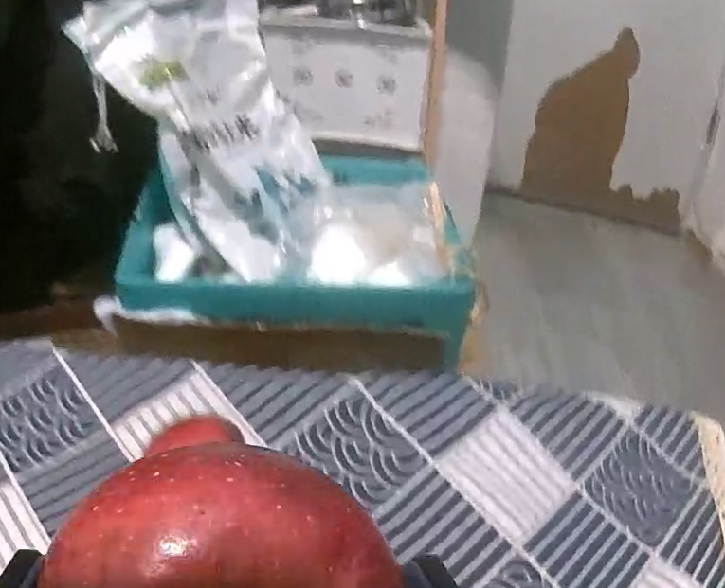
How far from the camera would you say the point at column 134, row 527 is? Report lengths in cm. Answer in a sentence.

Along the camera's viewing axis, the point at column 134, row 527 is 7.9 cm out.

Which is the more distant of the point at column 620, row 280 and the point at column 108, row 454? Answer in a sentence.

In terms of distance to the camera, between the point at column 620, row 280 and the point at column 108, row 454 the larger belongs to the point at column 620, row 280.

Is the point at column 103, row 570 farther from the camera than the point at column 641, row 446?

no

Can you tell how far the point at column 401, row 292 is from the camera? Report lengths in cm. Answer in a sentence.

Measured from the camera, the point at column 401, row 292 is 54.9 cm away.

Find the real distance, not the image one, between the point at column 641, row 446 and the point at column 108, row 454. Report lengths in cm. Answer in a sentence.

The 3D distance between the point at column 641, row 446 and the point at column 108, row 454 comes to 36.8 cm.

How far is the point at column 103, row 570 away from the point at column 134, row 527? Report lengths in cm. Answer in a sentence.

The distance from the point at column 103, row 570 to the point at column 134, row 527 is 0.8 cm.

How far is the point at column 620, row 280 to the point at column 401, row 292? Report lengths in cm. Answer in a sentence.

Measured point to point, the point at column 620, row 280 and the point at column 401, row 292 are 105.1 cm apart.

